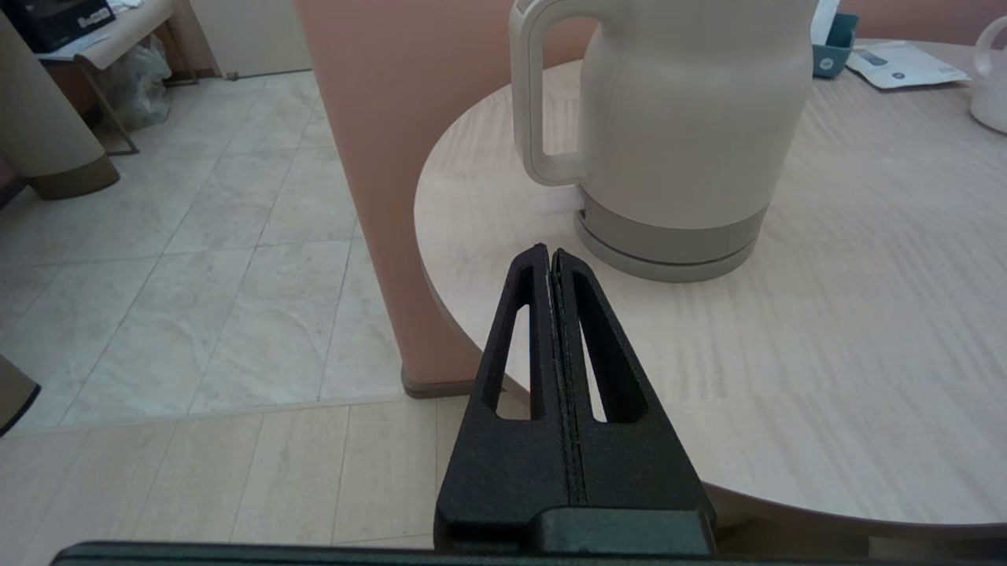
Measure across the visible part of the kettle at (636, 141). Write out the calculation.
True size ≈ 16.7 cm
Edge pixels: (514, 141), (791, 141)
Apparent size = 791 − 514 = 277 px
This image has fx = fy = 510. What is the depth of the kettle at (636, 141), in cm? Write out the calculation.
Depth = focal length × true size / apparent size = 510 × 16.7 / 277 = 30.7 cm
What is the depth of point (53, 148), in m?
1.660
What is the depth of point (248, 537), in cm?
96.2
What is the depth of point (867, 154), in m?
0.468
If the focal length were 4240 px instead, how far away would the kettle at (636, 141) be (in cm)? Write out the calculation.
Depth = focal length × true size / apparent size = 4240 × 16.7 / 277 = 255.6 cm
